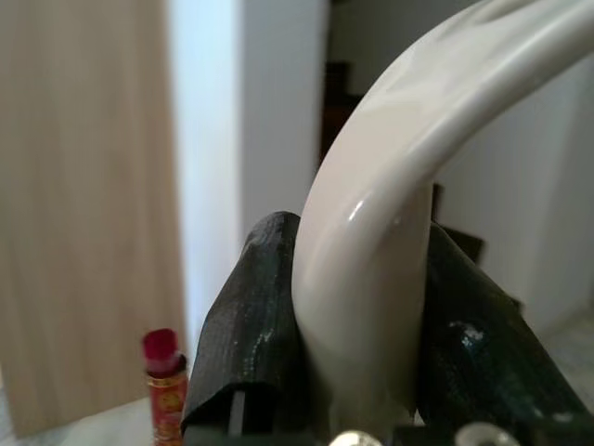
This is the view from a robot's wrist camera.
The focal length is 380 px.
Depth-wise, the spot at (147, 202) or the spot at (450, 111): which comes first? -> spot at (450, 111)
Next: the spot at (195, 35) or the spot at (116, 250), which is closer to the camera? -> spot at (195, 35)
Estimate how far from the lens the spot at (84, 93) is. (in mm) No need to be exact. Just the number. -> 799
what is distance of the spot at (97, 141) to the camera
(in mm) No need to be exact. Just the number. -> 822
